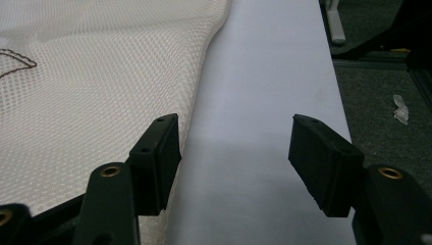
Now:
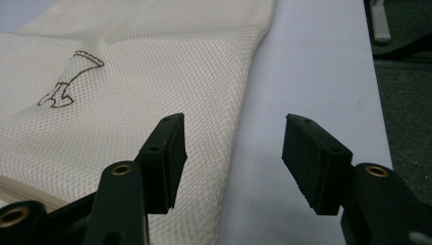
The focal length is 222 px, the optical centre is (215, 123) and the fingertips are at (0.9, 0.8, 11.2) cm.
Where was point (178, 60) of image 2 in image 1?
[122, 57]
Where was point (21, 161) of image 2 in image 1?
out of view
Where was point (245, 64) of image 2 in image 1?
[195, 58]
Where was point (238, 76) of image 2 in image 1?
[188, 70]
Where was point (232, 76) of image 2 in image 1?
[181, 70]
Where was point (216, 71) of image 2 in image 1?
[164, 67]
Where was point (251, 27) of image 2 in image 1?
[202, 18]
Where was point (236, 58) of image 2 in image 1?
[185, 51]
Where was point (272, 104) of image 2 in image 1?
[228, 101]
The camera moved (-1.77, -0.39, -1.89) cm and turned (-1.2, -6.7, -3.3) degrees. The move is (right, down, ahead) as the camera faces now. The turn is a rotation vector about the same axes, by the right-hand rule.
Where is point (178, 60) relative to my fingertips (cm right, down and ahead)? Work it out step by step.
Match in image 1: (122, 57)
Lens distortion: small
With the camera's turn undone = (122, 57) rotated by (1.2, 6.7, 3.3) degrees = (155, 50)
Disparity in x = 155 − 178 = -23 px
Pixels from centre = 155 − 215 = -60 px
Depth = (focal length × move right − pixels from centre × move ahead) / disparity = (222 × (-1.77) − (-60) × (-1.89)) / (-23) = (-392.94 − 113.4) / (-23) = -506.34 / (-23) = 22.0 cm
Right of the camera = (x − centre x) × depth / focal length = (178 − 215) × 22.0 / 222 = -3.7 cm
Down from the camera = (y − centre y) × depth / focal length = (60 − 123) × 22.0 / 222 = -6.2 cm
Offset = (right, down, depth) − fingertips = (-3.7, -6.2, 22.0) − (0.9, 0.8, 11.2) = (-4.6, -7.0, 10.8) cm
Between the fingers? no
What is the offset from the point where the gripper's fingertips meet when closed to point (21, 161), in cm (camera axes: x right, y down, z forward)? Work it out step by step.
Match in image 1: out of view, so can't triangulate
Estimated depth ≈ 17.0 cm
Right of the camera ≈ -15.0 cm
Down from the camera ≈ 3.0 cm
Offset = (right, down, depth) − fingertips = (-15.0, 3.0, 17.0) − (0.9, 0.8, 11.2) = (-15.9, 2.2, 5.8) cm
Between the fingers? no
